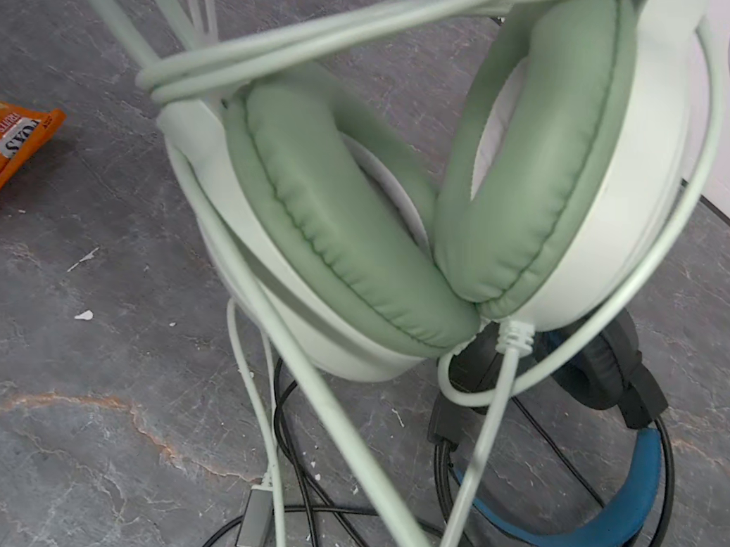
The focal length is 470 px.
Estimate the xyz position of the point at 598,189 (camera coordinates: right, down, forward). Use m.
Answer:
(0.061, -0.020, 0.114)

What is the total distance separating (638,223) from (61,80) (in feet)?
1.68

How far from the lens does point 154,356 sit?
36.7cm

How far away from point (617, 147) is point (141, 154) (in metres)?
0.42

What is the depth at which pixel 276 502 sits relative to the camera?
1.065 feet

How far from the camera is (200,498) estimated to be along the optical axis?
0.32 meters

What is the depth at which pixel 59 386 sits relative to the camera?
13.83 inches

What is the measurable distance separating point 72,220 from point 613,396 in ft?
1.41

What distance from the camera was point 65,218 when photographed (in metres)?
0.41

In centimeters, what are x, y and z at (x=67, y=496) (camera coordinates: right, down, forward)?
(-17.7, 12.9, 32.0)

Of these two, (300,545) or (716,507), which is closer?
(300,545)

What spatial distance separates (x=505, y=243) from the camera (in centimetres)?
12.5

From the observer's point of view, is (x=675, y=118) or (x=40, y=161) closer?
(x=675, y=118)

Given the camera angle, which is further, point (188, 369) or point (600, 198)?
point (188, 369)

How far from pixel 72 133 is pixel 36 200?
0.07 meters

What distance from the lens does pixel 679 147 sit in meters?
0.11

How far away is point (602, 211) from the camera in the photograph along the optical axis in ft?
0.38
